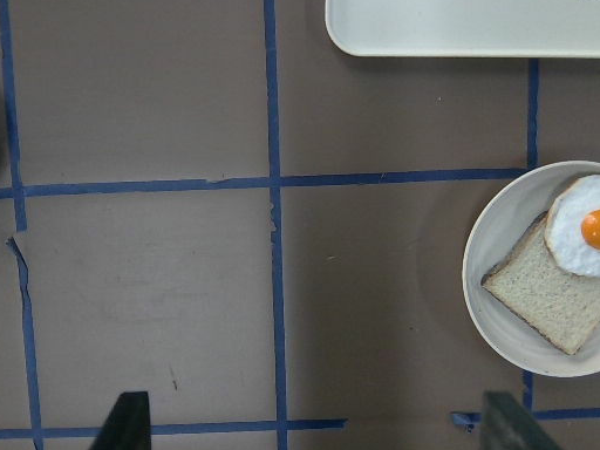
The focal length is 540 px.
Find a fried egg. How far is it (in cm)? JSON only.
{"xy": [592, 232], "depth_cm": 48.1}
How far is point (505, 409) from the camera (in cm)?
13.4
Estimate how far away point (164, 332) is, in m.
0.524
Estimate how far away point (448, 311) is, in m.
0.522
